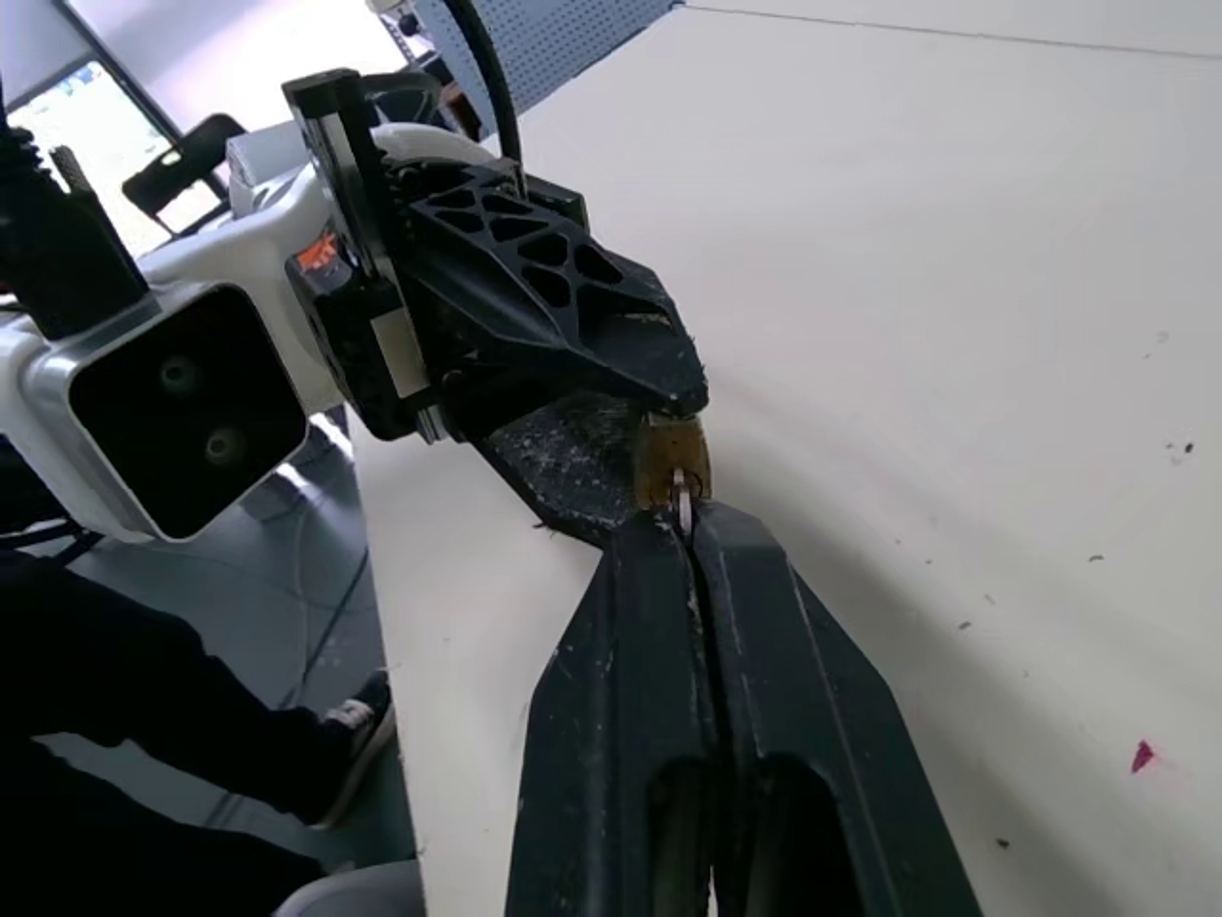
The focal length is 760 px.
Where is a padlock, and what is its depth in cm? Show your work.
Pixel: (669, 453)
Edge pixels: (634, 463), (709, 463)
Size in pixels = 709 − 634 = 75 px
Real size ≈ 1.1 cm
Distance = focal length × real size / size in pixels = 760 × 1.1 / 75 = 11.1 cm
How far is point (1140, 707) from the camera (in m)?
0.155
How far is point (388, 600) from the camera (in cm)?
30.3
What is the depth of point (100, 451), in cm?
13.8
